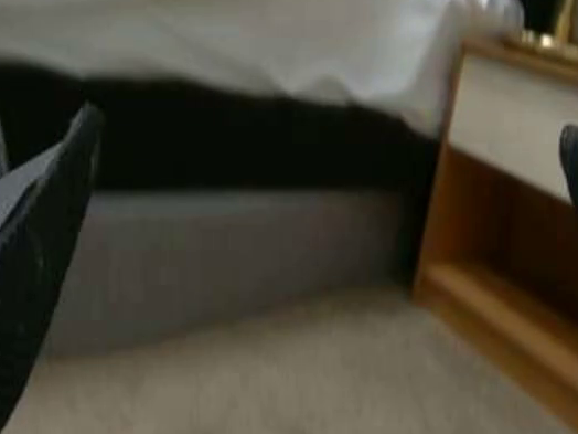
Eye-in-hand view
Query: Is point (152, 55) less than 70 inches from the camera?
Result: yes
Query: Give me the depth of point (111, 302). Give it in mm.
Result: 761 millimetres
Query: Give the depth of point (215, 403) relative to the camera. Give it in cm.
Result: 71.3 centimetres
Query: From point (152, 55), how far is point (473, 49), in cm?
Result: 58.0 centimetres
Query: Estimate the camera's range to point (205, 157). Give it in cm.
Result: 81.2 centimetres
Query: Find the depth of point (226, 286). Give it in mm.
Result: 881 millimetres
